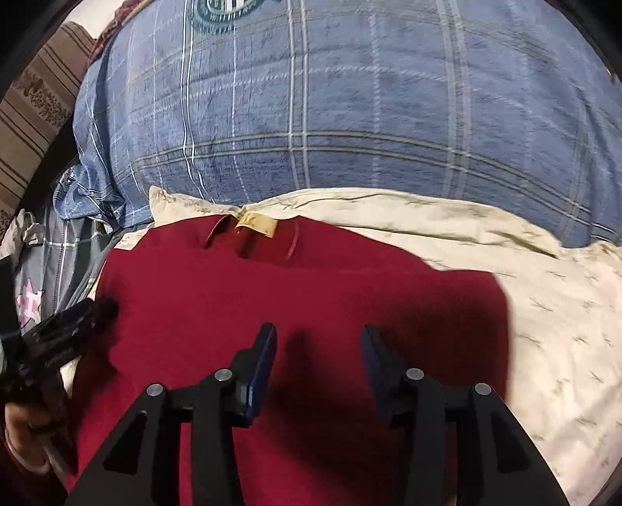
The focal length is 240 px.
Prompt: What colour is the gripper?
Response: The gripper is black.

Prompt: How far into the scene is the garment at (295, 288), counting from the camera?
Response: 6.1 in

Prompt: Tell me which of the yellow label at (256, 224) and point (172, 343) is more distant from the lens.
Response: the yellow label at (256, 224)

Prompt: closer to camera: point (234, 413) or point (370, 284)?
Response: point (234, 413)

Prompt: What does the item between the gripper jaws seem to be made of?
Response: It seems to be made of soft fabric.

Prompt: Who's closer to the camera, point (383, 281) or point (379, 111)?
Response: point (383, 281)

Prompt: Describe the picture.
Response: Black gripper jaws reach over a dark red garment lying on a cream patterned cloth, with blue plaid fabric behind it and part of another gripper at the left.

